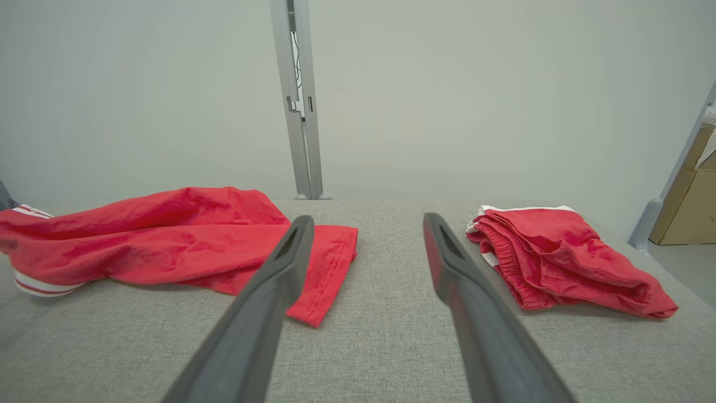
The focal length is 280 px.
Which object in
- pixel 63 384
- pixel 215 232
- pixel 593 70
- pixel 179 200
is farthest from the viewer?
pixel 593 70

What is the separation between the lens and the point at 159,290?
0.276 meters

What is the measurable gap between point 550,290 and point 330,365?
192 millimetres

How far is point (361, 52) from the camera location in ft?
2.031

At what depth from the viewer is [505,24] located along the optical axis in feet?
1.900

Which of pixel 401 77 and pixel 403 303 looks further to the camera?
pixel 401 77

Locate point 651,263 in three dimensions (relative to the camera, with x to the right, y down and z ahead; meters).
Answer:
(0.380, 0.081, 0.335)

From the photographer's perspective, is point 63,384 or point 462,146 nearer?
point 63,384

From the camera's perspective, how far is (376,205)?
0.456m

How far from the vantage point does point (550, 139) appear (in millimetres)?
685

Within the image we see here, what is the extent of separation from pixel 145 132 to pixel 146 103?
0.257 feet

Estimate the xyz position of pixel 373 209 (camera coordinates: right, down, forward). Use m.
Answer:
(0.027, 0.014, 0.438)

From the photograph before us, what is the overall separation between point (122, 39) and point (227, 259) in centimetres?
70.3

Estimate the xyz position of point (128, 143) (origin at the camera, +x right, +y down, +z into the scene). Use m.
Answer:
(-0.628, -0.161, 0.739)

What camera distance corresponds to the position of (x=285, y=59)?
0.635 metres

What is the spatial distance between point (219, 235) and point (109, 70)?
671 mm

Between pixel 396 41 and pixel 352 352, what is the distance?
2.037 feet

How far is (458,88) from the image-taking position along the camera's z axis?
644 mm

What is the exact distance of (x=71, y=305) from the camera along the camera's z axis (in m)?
0.259

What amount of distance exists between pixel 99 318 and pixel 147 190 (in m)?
0.690

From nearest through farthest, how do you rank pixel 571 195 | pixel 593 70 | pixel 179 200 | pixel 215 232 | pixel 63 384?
pixel 63 384
pixel 215 232
pixel 179 200
pixel 593 70
pixel 571 195

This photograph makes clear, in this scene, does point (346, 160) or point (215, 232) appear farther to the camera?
point (346, 160)

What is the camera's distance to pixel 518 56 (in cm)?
60.6
